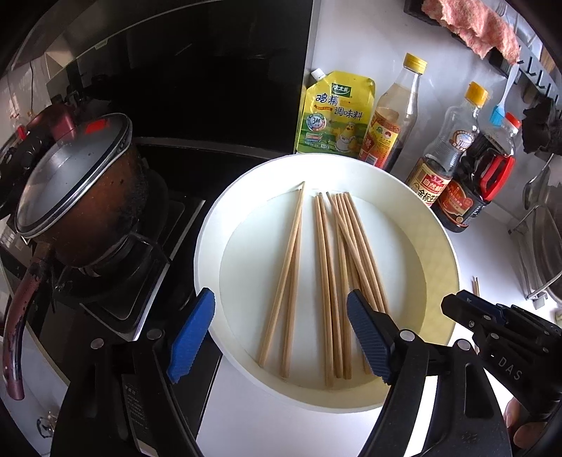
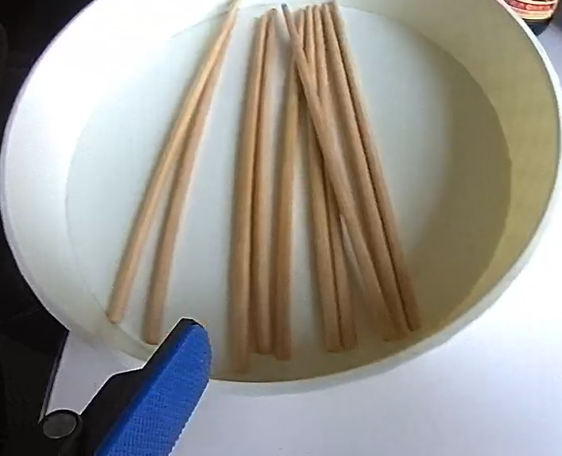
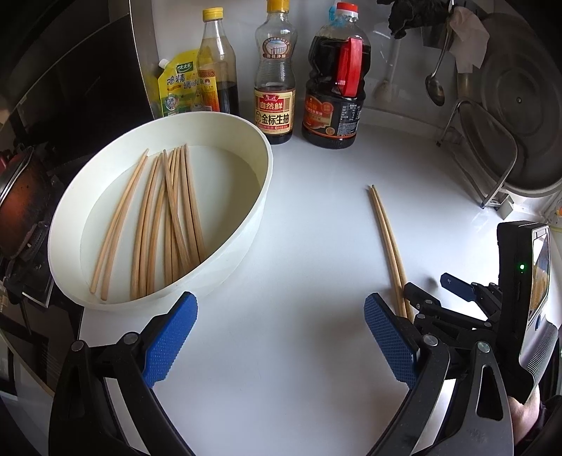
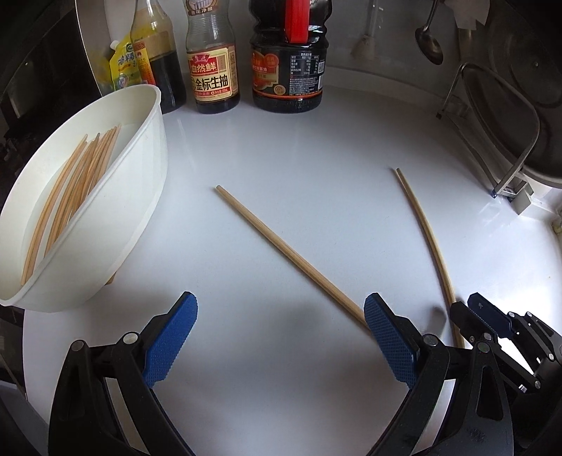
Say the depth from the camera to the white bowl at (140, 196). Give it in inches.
Around 5.3 inches.
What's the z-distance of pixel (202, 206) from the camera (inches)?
Around 7.0 inches.
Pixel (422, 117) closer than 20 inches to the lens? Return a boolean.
True
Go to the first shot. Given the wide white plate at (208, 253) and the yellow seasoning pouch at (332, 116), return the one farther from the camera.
The yellow seasoning pouch.
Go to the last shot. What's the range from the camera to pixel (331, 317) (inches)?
Around 5.4 inches.
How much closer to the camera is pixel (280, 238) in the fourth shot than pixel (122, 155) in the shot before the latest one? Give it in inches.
3.7 inches.
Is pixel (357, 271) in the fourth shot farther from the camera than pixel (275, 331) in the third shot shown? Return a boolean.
False
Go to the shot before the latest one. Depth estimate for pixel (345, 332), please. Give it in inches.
Around 7.3 inches.
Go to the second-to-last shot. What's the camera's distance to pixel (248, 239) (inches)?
Around 7.1 inches.
